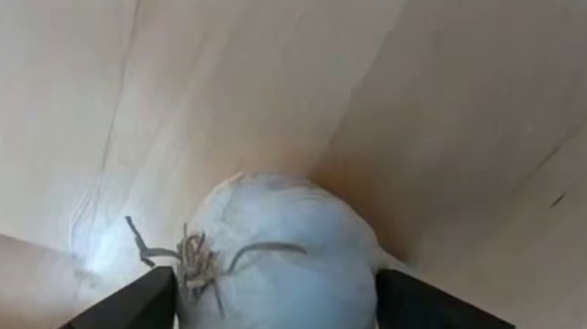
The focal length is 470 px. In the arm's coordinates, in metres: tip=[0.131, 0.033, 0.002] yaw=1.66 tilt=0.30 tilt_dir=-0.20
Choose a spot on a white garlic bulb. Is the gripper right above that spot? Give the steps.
White garlic bulb: pixel (277, 290)
Going straight down, the gripper lands at: (282, 284)
Offset right in the picture ≈ -0.002 m
Offset up in the picture ≈ 0.013 m
Picture right, in the arm's axes = (cos(yaw), sin(yaw)) = (cos(1.66), sin(1.66)) = (-0.089, 0.996)
Picture up, in the arm's axes = (-sin(yaw), cos(yaw)) = (-0.996, -0.089)
Move = offset right × picture right + offset up × picture up = -0.002 × (-0.089, 0.996) + 0.013 × (-0.996, -0.089) = (-0.013, -0.003) m
New position = tip + move = (0.131, 0.033) + (-0.013, -0.003) = (0.118, 0.030) m
Length of the move = √((-0.013)² + (-0.003)²) = 0.013 m
Lined up (within 0.02 m)? 0.013 < 0.02, so yes
